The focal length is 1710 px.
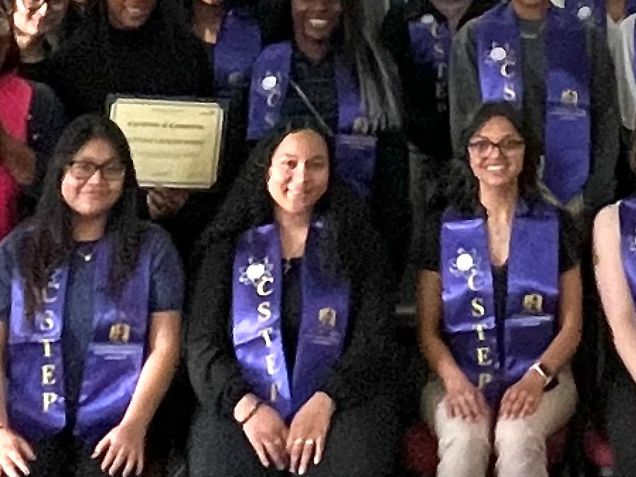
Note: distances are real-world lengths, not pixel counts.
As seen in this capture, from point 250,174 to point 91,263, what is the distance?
0.35 m

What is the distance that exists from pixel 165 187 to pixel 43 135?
0.27 metres

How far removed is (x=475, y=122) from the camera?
3502 mm

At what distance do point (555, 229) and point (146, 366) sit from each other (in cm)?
83

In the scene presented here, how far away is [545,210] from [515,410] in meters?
0.42

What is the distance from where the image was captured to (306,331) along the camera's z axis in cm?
338

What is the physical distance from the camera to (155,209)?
12.6 ft

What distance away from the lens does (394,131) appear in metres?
3.98

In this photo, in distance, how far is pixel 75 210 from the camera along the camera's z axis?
335 centimetres

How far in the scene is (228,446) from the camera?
334 centimetres

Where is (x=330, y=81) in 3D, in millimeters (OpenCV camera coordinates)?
(35, -356, 3979)

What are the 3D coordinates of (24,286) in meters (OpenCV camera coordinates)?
(-0.51, 0.09, 3.33)

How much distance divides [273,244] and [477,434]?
538 millimetres

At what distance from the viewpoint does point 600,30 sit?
415 centimetres

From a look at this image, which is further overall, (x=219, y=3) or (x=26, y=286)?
(x=219, y=3)

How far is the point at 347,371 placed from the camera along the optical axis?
3367 millimetres

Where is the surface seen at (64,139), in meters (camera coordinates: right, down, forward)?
(-0.45, -0.18, 3.35)

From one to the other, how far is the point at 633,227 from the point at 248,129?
3.13 ft

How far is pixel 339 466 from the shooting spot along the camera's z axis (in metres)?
3.33
